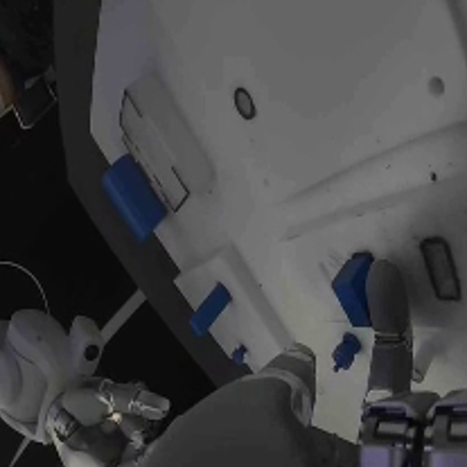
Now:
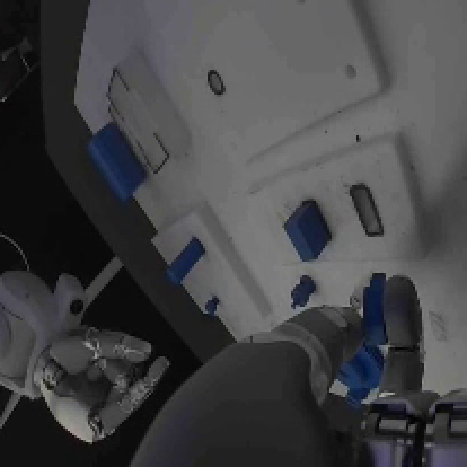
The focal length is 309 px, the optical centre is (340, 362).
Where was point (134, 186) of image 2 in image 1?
[154, 223]
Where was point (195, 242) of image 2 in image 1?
[220, 288]
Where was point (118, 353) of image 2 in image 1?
[134, 408]
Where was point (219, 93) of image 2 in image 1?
[249, 117]
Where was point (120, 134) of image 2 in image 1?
[137, 166]
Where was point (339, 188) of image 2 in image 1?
[406, 240]
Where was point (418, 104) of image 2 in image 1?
out of view
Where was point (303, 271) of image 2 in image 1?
[347, 329]
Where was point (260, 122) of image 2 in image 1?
[302, 153]
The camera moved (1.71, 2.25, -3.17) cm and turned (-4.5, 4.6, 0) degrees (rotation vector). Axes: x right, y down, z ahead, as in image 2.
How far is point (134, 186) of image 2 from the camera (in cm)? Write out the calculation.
Match in image 1: (154, 223)
Lens distortion: too large to triangulate
Depth ~ 24.5 cm
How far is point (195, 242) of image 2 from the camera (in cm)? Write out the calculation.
Match in image 1: (220, 288)
Lens distortion: too large to triangulate
Depth ~ 25.9 cm
